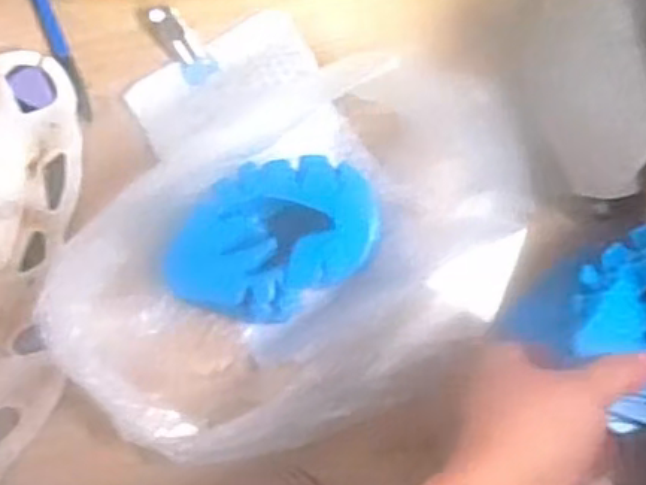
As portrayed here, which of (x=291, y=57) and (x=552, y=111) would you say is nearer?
(x=552, y=111)

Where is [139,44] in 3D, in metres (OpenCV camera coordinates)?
(-0.123, -0.133, 0.612)

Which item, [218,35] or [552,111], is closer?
[552,111]

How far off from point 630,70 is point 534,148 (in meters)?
0.064

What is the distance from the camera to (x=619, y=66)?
501mm

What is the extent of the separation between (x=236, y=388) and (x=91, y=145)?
0.189m

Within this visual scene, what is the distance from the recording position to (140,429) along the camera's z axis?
0.528 meters

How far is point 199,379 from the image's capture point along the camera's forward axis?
578 millimetres

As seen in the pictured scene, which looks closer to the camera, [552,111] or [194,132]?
[552,111]

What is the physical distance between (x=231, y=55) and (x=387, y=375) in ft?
0.752

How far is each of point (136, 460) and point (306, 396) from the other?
0.461 feet

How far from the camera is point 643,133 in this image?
50.2cm

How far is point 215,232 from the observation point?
1.718ft

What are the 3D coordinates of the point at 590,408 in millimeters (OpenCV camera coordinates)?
(119, 74, 413)

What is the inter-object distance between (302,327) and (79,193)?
6.55 inches

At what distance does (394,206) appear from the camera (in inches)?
22.68

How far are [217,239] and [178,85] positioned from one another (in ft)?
0.410

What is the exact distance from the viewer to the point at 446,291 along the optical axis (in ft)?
1.639

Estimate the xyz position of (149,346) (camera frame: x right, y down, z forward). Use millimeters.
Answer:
(-108, 65, 565)

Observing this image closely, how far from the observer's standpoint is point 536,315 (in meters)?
0.551

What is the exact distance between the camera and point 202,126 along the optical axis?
0.572m
